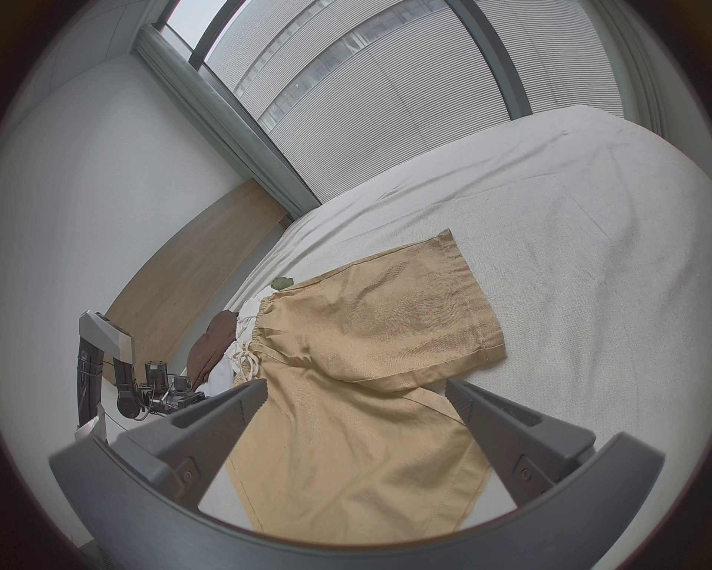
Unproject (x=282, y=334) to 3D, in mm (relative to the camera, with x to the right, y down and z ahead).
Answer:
(-136, 90, 342)

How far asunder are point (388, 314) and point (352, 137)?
1.166 meters

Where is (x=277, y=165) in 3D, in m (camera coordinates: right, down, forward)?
(-0.512, -0.793, 1.086)

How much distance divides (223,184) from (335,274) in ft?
4.281

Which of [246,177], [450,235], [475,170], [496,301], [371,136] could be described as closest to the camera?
[496,301]

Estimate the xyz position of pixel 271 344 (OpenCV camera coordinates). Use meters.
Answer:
(-0.165, 0.115, 0.354)

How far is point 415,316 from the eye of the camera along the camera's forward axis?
9.10 inches

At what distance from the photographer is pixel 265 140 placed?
1040 millimetres

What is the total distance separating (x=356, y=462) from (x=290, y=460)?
0.338ft

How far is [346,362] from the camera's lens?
216 mm

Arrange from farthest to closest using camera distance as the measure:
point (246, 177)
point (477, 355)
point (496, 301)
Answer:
point (246, 177)
point (496, 301)
point (477, 355)

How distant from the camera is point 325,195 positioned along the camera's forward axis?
1.308m

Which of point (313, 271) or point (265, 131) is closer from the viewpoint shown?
point (313, 271)

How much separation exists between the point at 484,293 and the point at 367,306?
0.532 feet

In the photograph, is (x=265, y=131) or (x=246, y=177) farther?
(x=246, y=177)

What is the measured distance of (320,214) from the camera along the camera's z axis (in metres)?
1.021

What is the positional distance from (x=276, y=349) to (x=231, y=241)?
0.988 metres

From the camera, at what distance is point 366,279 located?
0.333 metres

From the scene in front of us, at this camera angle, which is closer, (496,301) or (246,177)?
(496,301)

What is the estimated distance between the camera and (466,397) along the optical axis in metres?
0.070

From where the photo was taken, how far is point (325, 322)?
12.79 inches

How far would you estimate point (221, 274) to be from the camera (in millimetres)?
954

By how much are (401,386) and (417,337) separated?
0.061 meters
